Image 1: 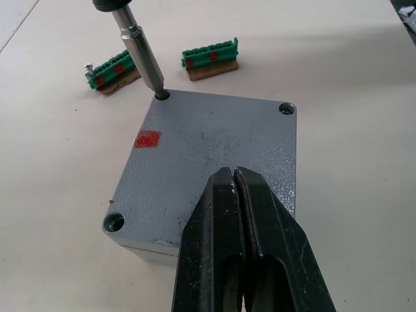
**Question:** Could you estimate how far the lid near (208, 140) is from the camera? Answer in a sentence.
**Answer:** The lid near (208, 140) is at a depth of 0.111 metres.

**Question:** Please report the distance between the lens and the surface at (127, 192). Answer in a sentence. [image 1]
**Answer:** The depth of the surface at (127, 192) is 0.099 metres.

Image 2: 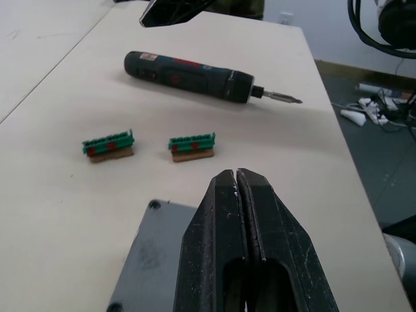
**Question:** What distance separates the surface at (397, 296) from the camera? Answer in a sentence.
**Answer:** Seen from the camera, the surface at (397, 296) lies at a depth of 0.190 metres.

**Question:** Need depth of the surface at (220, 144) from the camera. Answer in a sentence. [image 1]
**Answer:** The surface at (220, 144) sits 0.110 metres from the camera.

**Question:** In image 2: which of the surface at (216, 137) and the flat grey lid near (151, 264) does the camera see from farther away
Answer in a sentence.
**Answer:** When the surface at (216, 137) and the flat grey lid near (151, 264) are compared by camera distance, the farther is the surface at (216, 137).

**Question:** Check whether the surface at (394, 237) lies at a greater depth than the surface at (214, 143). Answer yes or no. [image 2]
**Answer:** yes

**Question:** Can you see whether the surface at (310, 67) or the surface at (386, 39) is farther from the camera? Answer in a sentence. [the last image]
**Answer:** Between the surface at (310, 67) and the surface at (386, 39), the object deeper in the scene is the surface at (310, 67).

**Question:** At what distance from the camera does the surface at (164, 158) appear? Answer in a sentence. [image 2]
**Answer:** In camera coordinates, the surface at (164, 158) has a depth of 0.257 metres.

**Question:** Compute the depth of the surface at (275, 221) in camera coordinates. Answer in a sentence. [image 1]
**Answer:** Measured from the camera, the surface at (275, 221) is 0.064 metres away.

